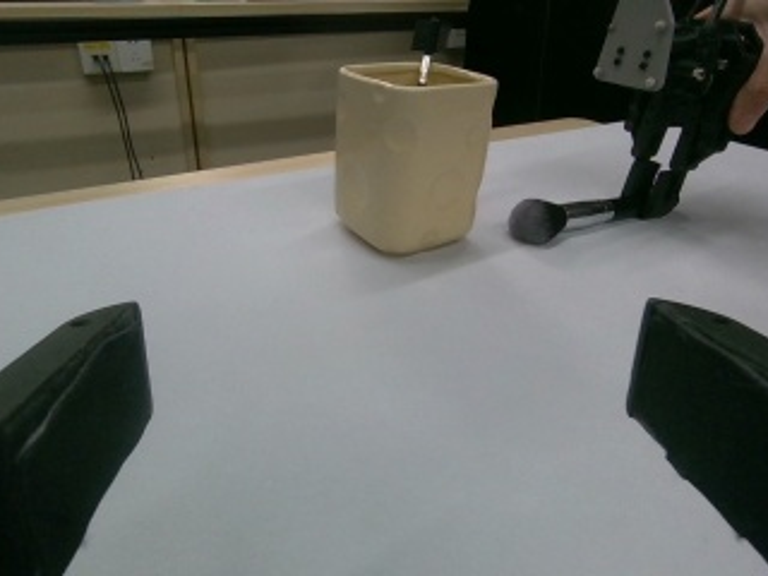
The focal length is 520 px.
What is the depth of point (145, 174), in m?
1.47
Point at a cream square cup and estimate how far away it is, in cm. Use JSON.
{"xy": [411, 128], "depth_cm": 29.6}
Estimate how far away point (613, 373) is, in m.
0.26
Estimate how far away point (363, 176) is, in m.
0.33
